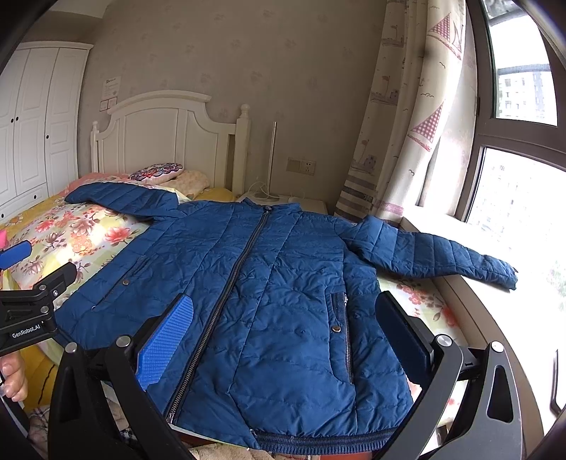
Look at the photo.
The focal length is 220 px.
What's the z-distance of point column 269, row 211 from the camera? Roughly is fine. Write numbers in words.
sixty-four centimetres
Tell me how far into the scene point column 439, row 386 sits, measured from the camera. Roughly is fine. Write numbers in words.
four centimetres
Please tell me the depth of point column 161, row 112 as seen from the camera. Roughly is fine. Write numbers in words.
one hundred seventeen centimetres
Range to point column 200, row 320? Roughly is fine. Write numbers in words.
twenty-six centimetres
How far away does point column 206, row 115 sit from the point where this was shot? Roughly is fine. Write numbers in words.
one hundred nineteen centimetres
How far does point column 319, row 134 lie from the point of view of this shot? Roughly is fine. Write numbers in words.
one hundred twenty-three centimetres
